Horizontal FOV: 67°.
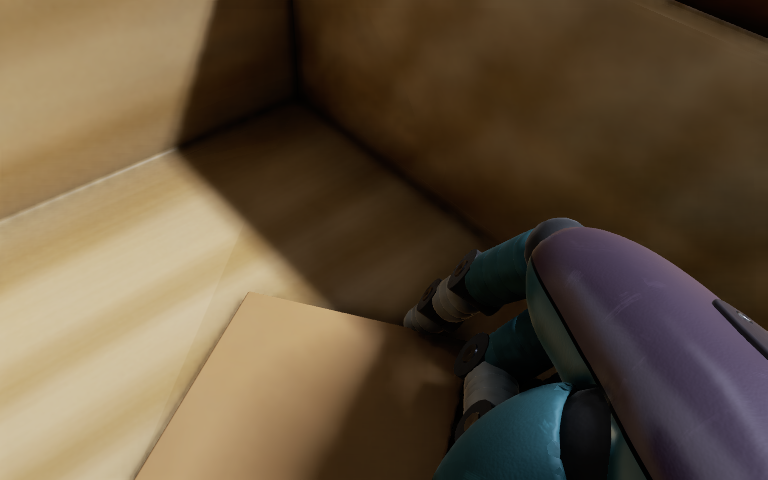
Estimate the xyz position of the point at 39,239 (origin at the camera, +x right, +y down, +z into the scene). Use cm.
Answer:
(-14.8, 0.0, 24.9)

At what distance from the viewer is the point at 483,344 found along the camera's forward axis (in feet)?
0.57

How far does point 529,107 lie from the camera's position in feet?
0.68

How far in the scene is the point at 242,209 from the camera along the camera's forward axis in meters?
0.27

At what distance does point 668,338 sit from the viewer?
0.09m

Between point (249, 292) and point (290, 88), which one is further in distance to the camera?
point (290, 88)

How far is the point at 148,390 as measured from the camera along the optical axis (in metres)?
0.20

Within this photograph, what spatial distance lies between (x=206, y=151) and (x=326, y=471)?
0.591 feet

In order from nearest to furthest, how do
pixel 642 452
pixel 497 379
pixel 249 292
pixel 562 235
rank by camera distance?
pixel 642 452 → pixel 562 235 → pixel 497 379 → pixel 249 292

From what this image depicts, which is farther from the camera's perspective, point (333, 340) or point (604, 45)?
point (333, 340)

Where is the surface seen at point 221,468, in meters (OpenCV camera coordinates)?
(-0.050, 0.071, 0.179)

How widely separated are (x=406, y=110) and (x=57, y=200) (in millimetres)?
165

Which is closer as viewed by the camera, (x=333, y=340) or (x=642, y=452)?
(x=642, y=452)

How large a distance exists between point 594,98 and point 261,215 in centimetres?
15.1

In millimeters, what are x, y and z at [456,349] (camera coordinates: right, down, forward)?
(26, 39, 207)

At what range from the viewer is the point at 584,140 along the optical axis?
196mm

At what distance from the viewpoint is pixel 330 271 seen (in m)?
0.24

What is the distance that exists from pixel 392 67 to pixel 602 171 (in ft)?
0.35

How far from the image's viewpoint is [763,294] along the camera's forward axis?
17.4 cm

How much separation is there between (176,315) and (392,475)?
0.348 ft

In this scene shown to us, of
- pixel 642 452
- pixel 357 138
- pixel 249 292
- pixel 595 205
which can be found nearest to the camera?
pixel 642 452

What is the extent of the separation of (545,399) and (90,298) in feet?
0.64

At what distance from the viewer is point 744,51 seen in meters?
0.15
